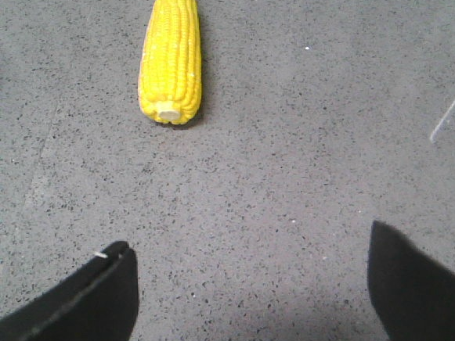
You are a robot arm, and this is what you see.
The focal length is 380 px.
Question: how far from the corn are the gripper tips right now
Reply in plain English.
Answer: About 0.218 m.

